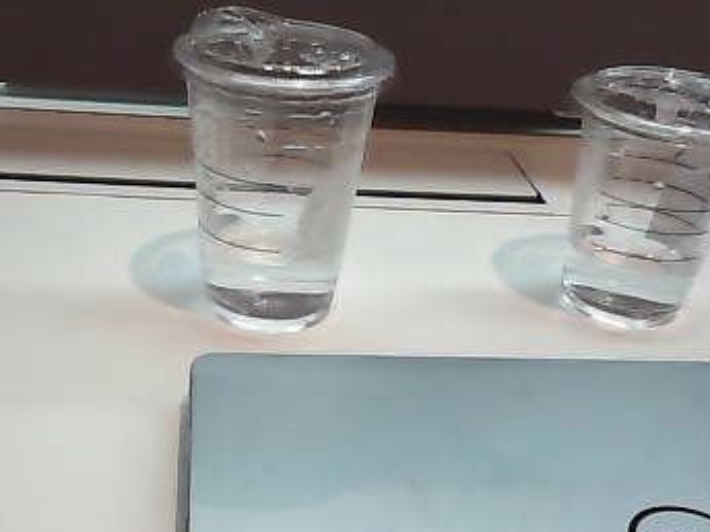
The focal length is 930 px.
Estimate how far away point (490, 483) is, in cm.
32.4
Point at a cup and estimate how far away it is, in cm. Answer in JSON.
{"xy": [283, 89], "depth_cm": 36.9}
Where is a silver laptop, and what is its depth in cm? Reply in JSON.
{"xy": [700, 526], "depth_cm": 31.2}
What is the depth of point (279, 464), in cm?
32.8
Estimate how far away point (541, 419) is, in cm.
36.0
